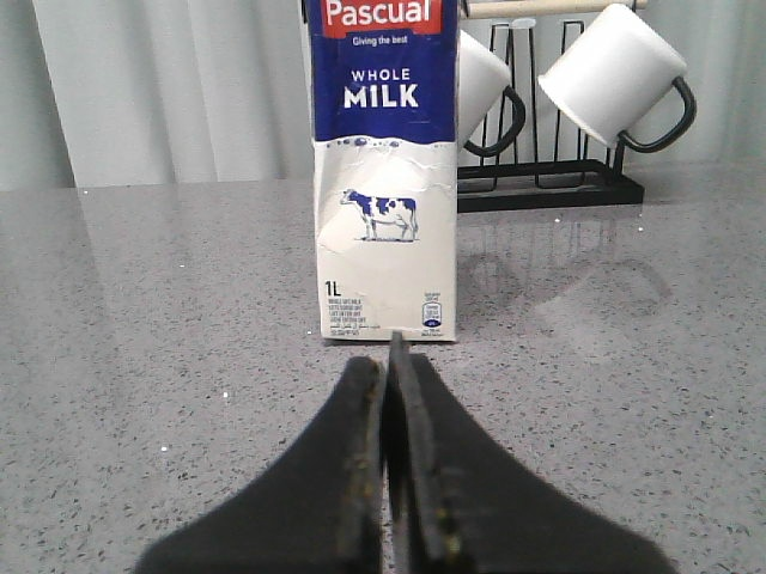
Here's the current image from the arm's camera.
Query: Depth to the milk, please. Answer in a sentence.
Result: The milk is at a depth of 26.9cm.
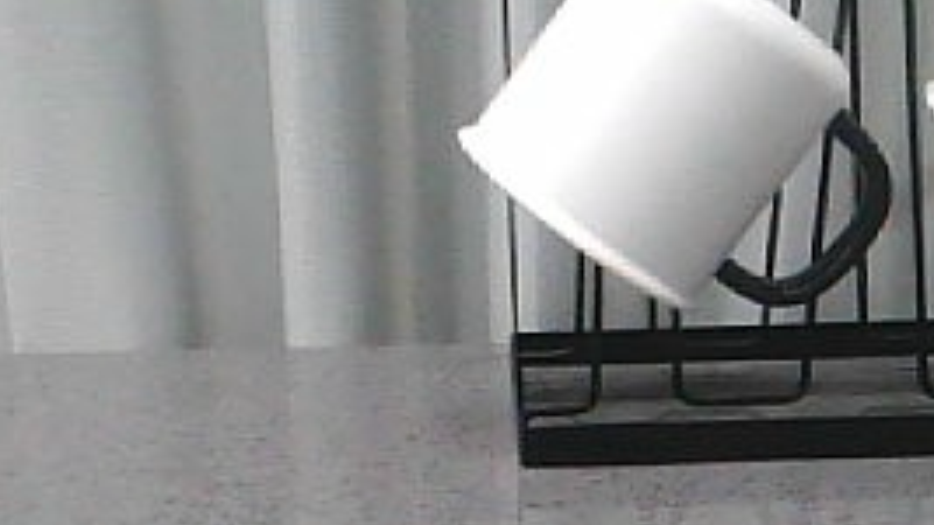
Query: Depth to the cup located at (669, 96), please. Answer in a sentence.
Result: The cup located at (669, 96) is at a depth of 49.2cm.
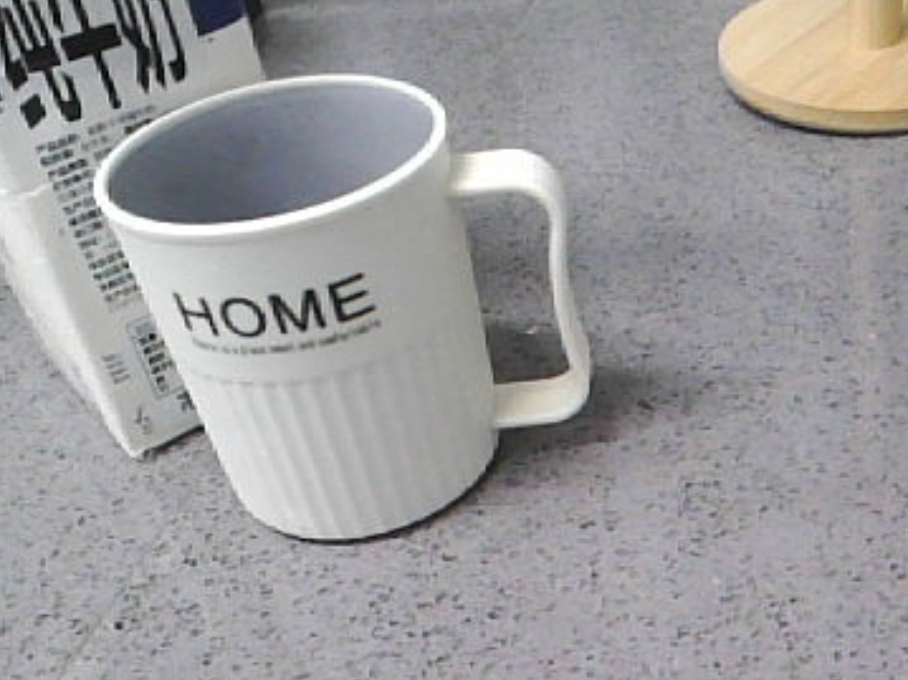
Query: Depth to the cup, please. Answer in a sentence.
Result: The cup is at a depth of 26.9cm.
